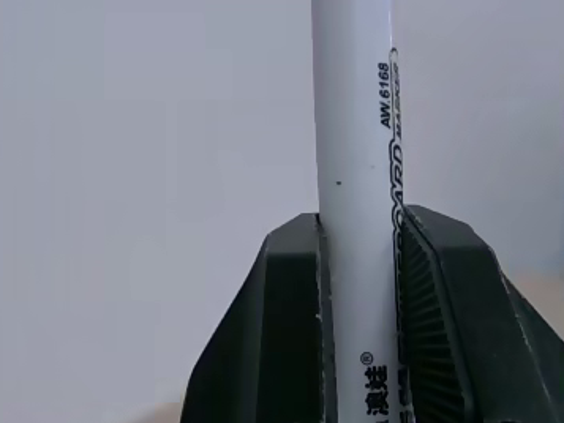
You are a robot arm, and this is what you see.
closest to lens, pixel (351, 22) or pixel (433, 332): pixel (433, 332)
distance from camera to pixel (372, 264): 9.0 cm
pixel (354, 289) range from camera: 9.0 cm
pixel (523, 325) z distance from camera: 6.5 cm
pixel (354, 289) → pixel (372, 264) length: 0.4 cm
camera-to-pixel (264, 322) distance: 6.8 cm
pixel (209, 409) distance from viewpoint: 6.3 cm
